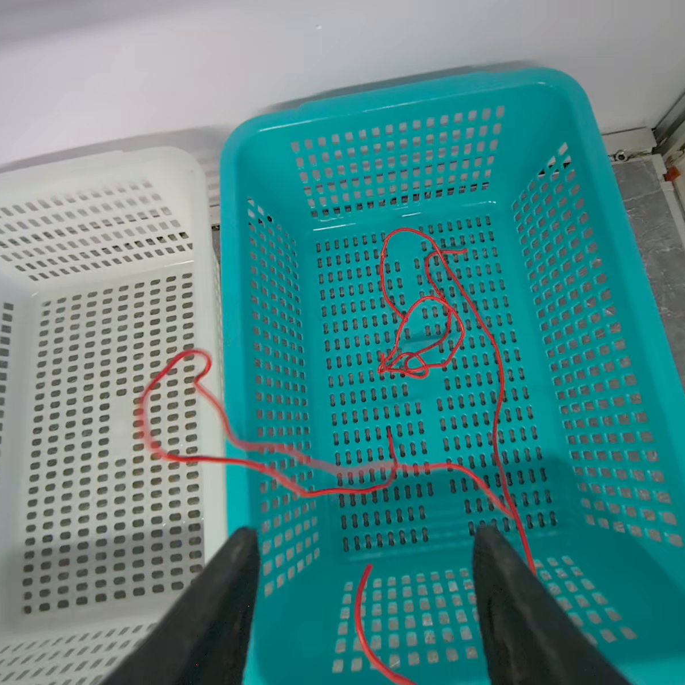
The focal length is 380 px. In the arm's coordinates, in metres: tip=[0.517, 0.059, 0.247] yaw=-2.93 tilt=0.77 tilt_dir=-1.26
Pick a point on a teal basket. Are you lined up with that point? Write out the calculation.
Teal basket: at (474, 160)
Spot straight below the gripper: (387, 483)
Error right in the picture: about 0.081 m
Error up in the picture: about 0.242 m
Picture right, in the arm's axes = (cos(yaw), sin(yaw)) = (cos(-2.93), sin(-2.93)) = (-0.978, -0.210)
Picture up, in the arm's axes = (-sin(yaw), cos(yaw)) = (0.210, -0.978)
Move = error right * picture right + error up * picture up = 0.081 * (-0.978, -0.210) + 0.242 * (0.210, -0.978) = (-0.028, -0.254) m
Target = tip + move = (0.517, 0.059) + (-0.028, -0.254) = (0.489, -0.195) m
Length of the move = sqrt((-0.028)^2 + (-0.254)^2) = 0.256 m
Lined up (within 0.02 m)? 0.256 >= 0.02, so no
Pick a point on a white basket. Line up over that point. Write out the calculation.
White basket: at (10, 540)
Spot straight below the gripper: (387, 483)
Error right in the picture: about -0.313 m
Error up in the picture: about -0.042 m
Picture right, in the arm's axes = (cos(yaw), sin(yaw)) = (cos(-2.93), sin(-2.93)) = (-0.978, -0.210)
Picture up, in the arm's axes = (-sin(yaw), cos(yaw)) = (0.210, -0.978)
Move = error right * picture right + error up * picture up = -0.313 * (-0.978, -0.210) + (-0.042) * (0.210, -0.978) = (0.297, 0.107) m
Target = tip + move = (0.517, 0.059) + (0.297, 0.107) = (0.814, 0.166) m
Length of the move = sqrt(0.297^2 + 0.107^2) = 0.316 m
Already lined up (within 0.02 m)? 0.316 >= 0.02, so no
